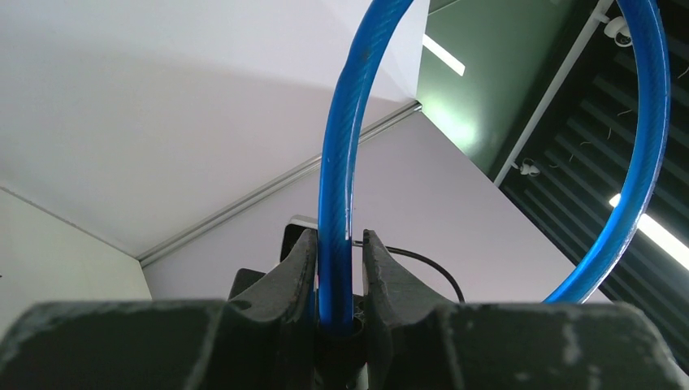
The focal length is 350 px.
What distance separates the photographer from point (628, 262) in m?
2.09

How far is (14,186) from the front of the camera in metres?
0.59

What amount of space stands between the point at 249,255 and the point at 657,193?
2.00 m

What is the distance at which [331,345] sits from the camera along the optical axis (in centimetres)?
11.4

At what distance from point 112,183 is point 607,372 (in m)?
0.84

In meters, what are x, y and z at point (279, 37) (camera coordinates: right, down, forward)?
(-0.128, -0.307, 0.673)

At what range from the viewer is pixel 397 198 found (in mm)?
990

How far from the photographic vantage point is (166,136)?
2.285 ft

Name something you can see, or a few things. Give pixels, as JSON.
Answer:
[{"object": "blue cable", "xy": [337, 195]}]

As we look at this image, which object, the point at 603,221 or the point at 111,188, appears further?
the point at 603,221

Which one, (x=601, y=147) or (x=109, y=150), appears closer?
(x=109, y=150)

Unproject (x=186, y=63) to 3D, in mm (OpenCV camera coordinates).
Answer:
(-280, -232, 607)

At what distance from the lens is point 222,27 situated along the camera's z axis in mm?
594

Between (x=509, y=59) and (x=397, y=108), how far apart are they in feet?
3.52

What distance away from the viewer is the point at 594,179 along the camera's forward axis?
2045 mm

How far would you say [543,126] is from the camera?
6.906ft

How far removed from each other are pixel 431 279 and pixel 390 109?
0.52m

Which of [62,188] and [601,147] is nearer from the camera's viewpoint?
[62,188]
